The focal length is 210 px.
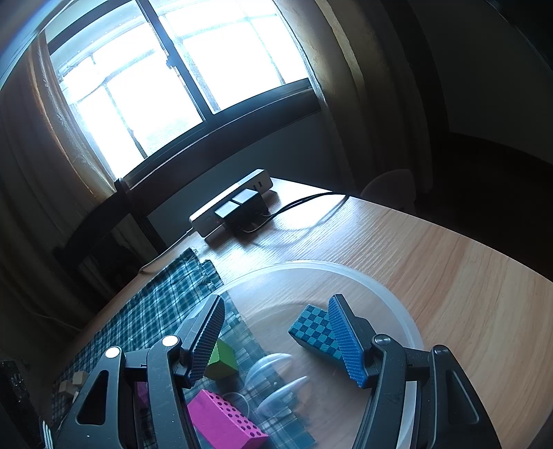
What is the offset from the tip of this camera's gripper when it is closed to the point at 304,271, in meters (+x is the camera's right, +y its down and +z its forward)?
(0.024, -0.010, 0.068)

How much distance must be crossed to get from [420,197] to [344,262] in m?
1.38

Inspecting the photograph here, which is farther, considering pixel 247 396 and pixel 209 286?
pixel 209 286

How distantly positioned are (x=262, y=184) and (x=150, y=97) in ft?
2.17

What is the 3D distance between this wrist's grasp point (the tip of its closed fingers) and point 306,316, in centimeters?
4.0

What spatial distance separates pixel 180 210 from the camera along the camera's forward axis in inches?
26.97

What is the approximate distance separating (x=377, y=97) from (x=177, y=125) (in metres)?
0.89

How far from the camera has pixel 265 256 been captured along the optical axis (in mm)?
288

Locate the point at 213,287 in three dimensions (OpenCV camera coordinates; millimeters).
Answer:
(-89, 61, 282)

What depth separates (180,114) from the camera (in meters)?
0.67

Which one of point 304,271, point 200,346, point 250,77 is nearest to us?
point 200,346

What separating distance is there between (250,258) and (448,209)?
4.443 ft

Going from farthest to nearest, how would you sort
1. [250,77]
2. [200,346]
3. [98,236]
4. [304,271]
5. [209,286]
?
[250,77]
[98,236]
[209,286]
[304,271]
[200,346]

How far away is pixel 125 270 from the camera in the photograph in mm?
604

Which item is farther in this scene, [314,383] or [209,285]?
[209,285]

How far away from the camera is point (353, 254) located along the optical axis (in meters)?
0.23

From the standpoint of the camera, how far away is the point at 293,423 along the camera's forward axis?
11.7 centimetres

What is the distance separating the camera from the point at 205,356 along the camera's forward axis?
0.262 feet

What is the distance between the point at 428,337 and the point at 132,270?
79.7cm

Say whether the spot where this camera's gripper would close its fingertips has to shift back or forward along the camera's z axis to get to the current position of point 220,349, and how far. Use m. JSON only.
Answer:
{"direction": "forward", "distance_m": 0.037}

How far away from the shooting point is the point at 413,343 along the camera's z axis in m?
0.10

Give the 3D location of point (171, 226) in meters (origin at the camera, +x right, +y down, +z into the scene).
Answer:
(-0.376, -0.060, 0.687)

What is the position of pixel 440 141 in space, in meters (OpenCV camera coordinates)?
(1.653, -1.037, 1.511)

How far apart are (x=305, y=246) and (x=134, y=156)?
78.1 centimetres

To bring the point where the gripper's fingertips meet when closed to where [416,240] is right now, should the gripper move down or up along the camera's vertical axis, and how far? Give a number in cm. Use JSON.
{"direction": "up", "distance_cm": 4.0}

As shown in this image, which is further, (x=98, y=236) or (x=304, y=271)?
(x=98, y=236)

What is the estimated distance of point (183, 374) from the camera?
0.06 metres
